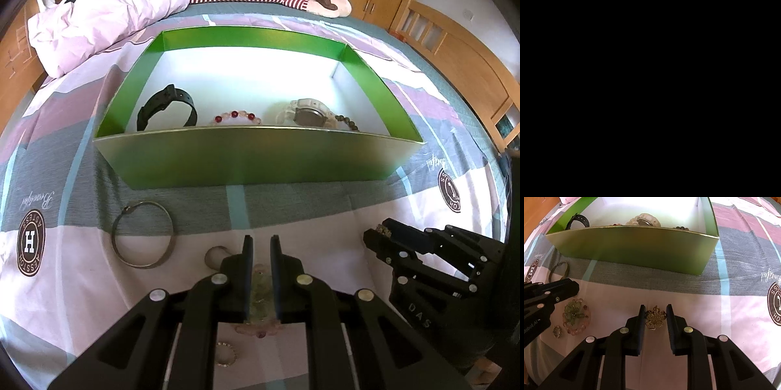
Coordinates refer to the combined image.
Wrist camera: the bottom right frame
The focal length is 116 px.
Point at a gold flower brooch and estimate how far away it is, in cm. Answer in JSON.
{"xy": [655, 317], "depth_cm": 12.1}
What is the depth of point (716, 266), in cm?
15.7
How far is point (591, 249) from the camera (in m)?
0.148
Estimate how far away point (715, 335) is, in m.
0.115
